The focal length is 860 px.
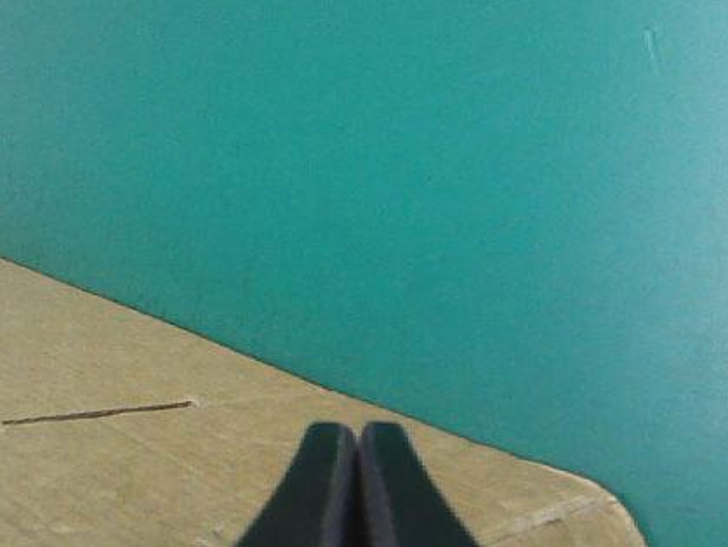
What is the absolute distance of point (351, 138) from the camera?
30.6cm

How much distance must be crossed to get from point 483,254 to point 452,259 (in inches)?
0.45

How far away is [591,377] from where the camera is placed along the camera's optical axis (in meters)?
0.243

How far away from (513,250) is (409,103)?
0.066 m

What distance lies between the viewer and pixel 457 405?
0.882 feet

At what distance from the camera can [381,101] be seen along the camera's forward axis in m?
0.299

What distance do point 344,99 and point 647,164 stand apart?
0.378ft

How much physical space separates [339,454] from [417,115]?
198 mm

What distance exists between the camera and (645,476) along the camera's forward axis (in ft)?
0.757

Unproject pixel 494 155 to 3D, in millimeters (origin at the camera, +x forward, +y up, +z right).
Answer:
(269, 37, 41)

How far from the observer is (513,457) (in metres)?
0.253

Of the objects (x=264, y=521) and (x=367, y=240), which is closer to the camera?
(x=264, y=521)

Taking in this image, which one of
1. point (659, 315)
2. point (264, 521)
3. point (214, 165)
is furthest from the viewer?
point (214, 165)

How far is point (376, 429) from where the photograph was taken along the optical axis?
11.6cm

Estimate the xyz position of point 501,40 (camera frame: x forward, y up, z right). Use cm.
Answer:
(27.2, 7.4, 4.3)

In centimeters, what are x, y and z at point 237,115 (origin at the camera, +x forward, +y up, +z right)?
(34.4, 6.4, -5.1)

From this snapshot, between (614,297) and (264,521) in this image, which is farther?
(614,297)

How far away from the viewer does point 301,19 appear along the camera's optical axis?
0.327 m

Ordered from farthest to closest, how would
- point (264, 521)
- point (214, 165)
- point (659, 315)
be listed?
1. point (214, 165)
2. point (659, 315)
3. point (264, 521)

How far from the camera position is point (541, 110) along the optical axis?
261mm

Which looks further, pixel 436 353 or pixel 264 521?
pixel 436 353

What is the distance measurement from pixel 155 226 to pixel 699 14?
0.229 metres

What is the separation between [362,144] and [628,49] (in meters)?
0.096
